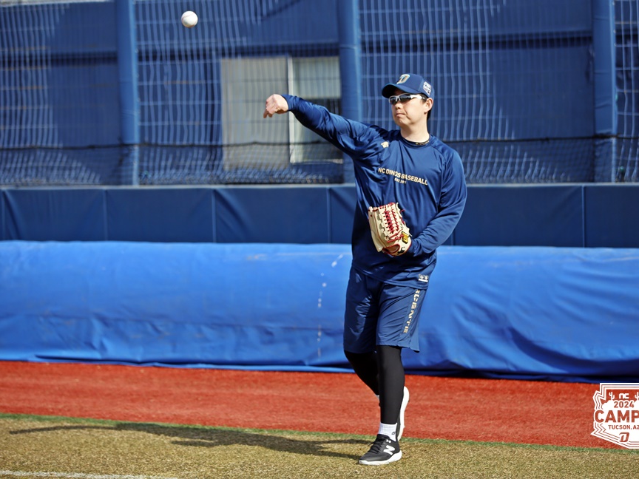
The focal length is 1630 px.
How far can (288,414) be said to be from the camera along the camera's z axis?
11627 mm

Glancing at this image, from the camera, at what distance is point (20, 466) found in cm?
864

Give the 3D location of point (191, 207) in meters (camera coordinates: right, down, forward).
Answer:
(-1.47, -0.37, 18.70)

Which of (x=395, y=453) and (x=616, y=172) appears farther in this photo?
(x=616, y=172)

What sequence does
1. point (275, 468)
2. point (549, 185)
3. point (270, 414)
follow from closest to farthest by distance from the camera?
point (275, 468), point (270, 414), point (549, 185)

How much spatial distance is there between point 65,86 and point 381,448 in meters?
12.6

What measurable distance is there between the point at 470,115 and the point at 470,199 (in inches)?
49.5

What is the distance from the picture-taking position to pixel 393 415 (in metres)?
8.63

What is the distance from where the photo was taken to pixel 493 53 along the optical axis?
17.7 metres

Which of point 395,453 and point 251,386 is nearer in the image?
point 395,453

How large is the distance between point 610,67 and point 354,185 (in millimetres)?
2993

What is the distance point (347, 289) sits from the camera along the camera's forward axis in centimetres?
910

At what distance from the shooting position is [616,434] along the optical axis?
10.1 metres

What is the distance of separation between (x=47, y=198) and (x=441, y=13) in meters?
5.32

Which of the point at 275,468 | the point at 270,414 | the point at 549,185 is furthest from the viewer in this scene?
the point at 549,185

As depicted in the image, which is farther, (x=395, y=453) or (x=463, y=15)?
(x=463, y=15)

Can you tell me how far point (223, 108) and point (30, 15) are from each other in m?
2.98

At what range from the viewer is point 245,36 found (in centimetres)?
1979

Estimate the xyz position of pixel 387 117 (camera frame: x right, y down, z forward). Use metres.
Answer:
(0.77, -1.38, 18.43)

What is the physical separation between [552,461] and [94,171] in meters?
12.0

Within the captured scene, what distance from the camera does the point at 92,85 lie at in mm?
20409

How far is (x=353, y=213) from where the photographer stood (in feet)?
57.5

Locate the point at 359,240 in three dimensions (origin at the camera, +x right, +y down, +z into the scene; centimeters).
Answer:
(22, 1, 905)
